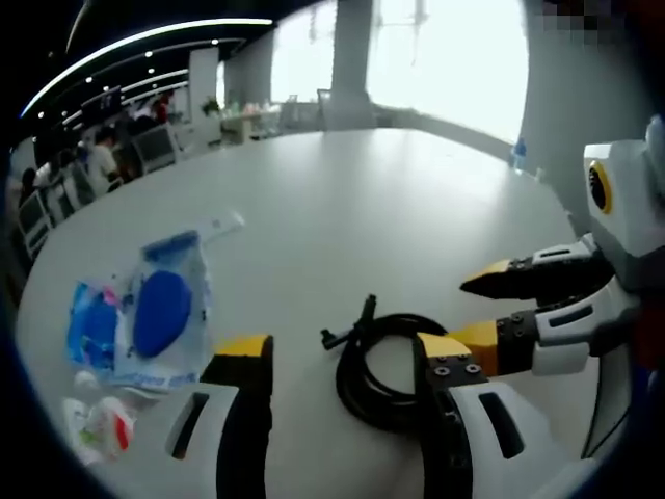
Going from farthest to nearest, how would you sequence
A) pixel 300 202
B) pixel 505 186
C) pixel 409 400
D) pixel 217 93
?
pixel 217 93 → pixel 505 186 → pixel 300 202 → pixel 409 400

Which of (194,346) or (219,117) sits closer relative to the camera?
(194,346)

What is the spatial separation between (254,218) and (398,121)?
85.33 inches

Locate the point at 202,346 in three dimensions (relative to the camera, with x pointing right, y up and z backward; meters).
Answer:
(-0.121, -0.089, -0.147)

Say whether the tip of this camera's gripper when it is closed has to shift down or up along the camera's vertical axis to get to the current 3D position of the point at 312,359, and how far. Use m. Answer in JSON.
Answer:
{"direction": "down", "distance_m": 0.045}

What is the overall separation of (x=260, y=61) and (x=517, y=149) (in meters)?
4.710

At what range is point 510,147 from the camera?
49.68 inches

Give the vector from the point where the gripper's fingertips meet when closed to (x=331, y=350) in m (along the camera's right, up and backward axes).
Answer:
(-0.006, -0.040, -0.047)

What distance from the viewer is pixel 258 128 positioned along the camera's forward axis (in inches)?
97.90

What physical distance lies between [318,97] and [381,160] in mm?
705

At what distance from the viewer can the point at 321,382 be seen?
0.484ft

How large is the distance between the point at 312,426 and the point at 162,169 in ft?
2.844

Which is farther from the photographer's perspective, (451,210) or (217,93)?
(217,93)

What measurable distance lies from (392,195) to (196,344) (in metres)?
0.402

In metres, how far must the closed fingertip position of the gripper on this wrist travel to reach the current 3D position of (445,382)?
0.071

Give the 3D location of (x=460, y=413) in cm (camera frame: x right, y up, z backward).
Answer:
(4.0, -5.7, -4.9)

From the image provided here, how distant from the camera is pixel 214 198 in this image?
0.380m

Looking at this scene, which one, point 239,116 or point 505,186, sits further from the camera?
point 239,116

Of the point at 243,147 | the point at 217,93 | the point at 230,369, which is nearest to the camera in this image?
the point at 230,369

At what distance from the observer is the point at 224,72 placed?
3602mm

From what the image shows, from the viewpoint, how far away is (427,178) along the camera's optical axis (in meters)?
0.541

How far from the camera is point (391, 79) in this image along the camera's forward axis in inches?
72.96

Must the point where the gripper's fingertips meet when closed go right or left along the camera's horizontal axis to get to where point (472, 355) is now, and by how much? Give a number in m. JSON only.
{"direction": "right", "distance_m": 0.065}

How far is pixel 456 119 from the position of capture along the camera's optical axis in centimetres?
155.5

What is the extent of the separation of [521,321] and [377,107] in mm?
2505

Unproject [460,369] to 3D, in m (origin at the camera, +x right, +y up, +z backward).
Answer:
(0.052, -0.055, -0.075)

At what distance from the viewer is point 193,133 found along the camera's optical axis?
210.0 cm
